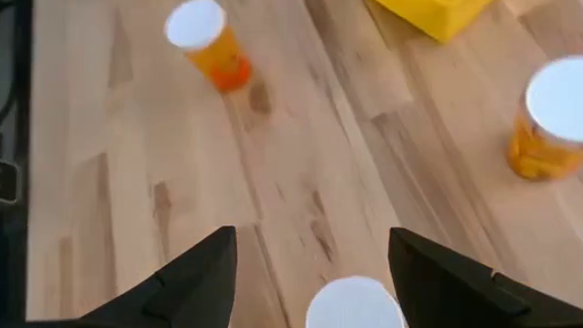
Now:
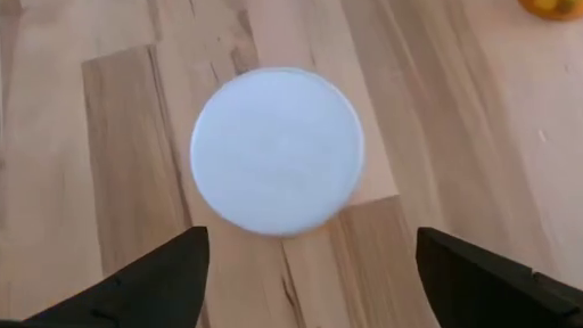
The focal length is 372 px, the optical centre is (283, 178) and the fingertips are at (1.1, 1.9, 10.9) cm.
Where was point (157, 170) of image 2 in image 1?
[271, 313]
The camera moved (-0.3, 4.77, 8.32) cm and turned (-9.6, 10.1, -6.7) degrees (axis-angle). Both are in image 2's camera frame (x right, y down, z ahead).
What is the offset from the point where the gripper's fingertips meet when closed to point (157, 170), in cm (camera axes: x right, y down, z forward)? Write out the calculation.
Same point in image 1: (271, 313)
Lens distortion: small
Without the rotation = (271, 313) rotated by (9.6, -10.1, 6.7) degrees = (194, 242)
Parallax in y = 242 - 170 = 72 px
Pixels from centre = 242 - 178 = 64 px
Depth = (focal length × move down - pixels from centre × move ahead) / parallax = (372 × 4.77 - 64 × 8.32) / 72 = (1774.44 - 532.48) / 72 = 1241.96 / 72 = 17.2 cm
Right of the camera = (x - centre x) × depth / focal length = (157 - 283) × 17.2 / 372 = -5.8 cm
Down from the camera = (y - centre y) × depth / focal length = (170 - 178) × 17.2 / 372 = -0.4 cm
From the fingertips = (right, down, depth) - fingertips = (-5.8, -0.4, 17.2) - (1.1, 1.9, 10.9) = (-6.9, -2.3, 6.3) cm
Between the fingers? no
